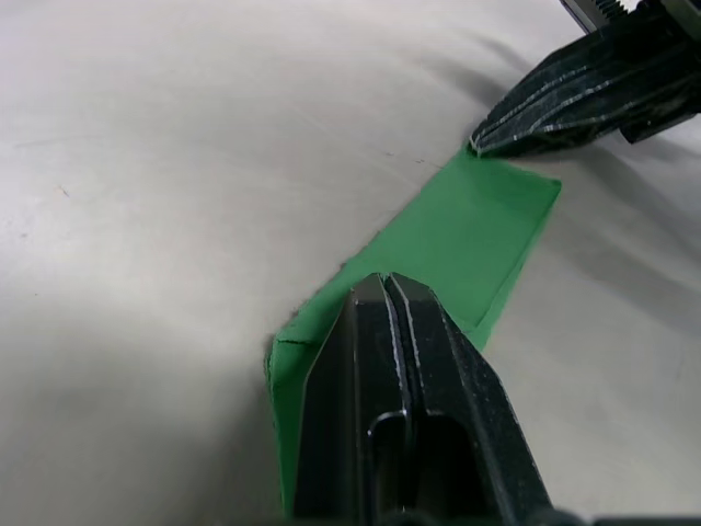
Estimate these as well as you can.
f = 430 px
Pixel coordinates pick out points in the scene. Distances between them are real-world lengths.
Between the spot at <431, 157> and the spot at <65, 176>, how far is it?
0.104 m
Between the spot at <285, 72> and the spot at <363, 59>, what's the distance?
0.034 m
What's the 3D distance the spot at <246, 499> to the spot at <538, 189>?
0.121 m
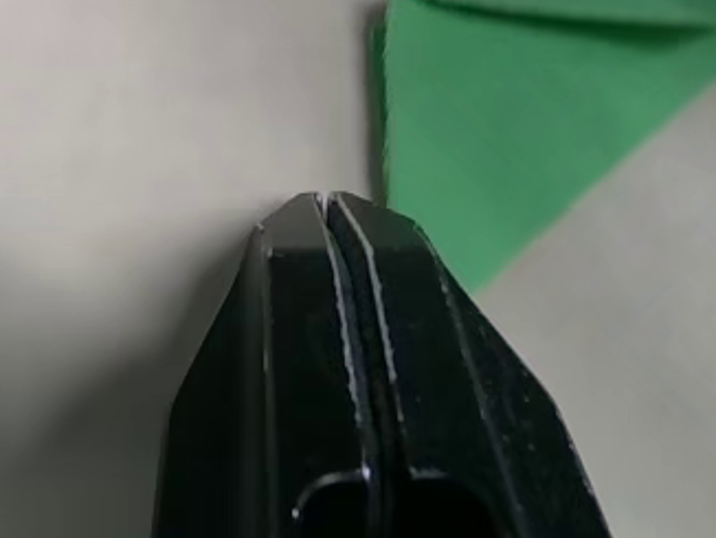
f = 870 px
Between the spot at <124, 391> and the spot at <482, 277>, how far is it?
0.043 m
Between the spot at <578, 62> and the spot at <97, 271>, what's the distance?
0.075 m
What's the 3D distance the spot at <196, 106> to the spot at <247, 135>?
0.007 m
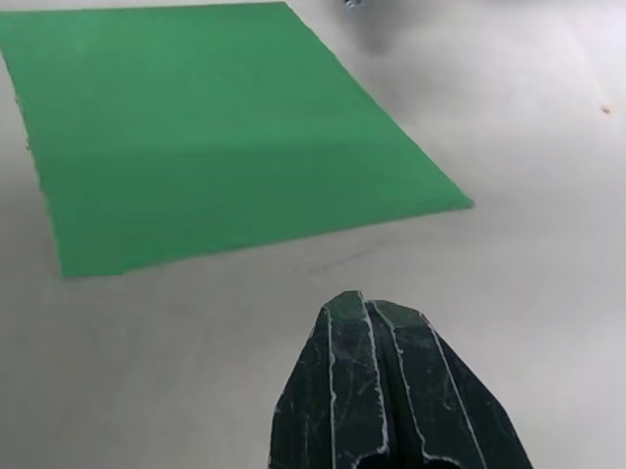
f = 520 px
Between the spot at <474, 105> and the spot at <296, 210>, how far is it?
0.092 m
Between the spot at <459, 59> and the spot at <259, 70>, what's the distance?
0.086 m
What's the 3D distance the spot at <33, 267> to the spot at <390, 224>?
0.112 m
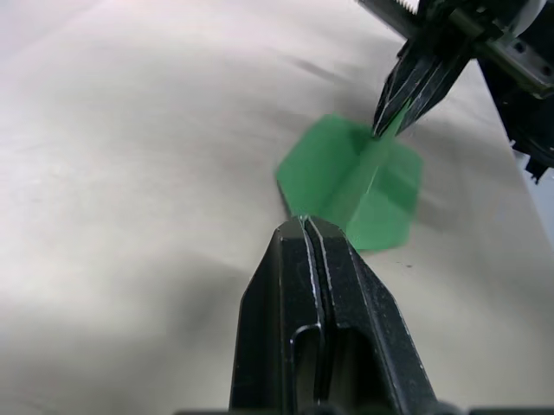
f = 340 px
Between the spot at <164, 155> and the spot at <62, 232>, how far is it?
0.061 m
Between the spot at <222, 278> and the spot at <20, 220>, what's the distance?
0.088 m
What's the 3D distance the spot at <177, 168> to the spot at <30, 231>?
0.069 m
